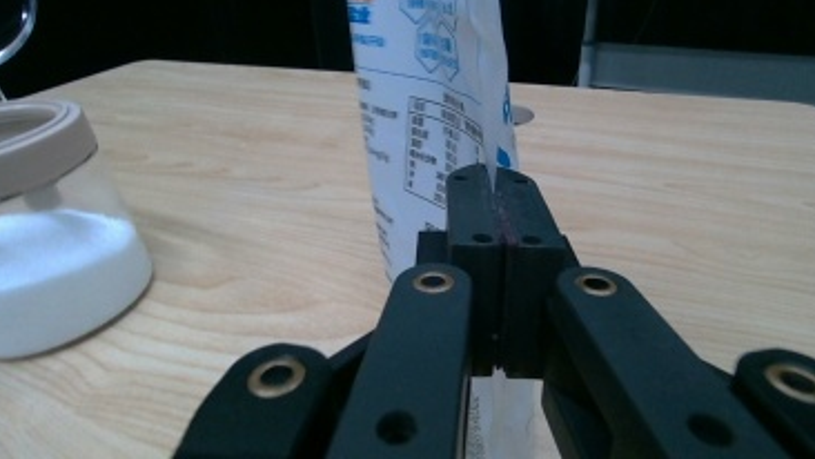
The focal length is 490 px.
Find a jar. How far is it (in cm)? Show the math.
Location: (63, 257)
Edges: (63, 103), (63, 344)
Apparent size = 344 - 103 = 241 px
Physical size ≈ 10.6 cm
Distance from the camera = focal length · physical size / apparent size = 490 · 10.6 / 241 = 21.6 cm
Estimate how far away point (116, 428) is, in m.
0.179
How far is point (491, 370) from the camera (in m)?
0.085
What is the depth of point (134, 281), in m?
0.234
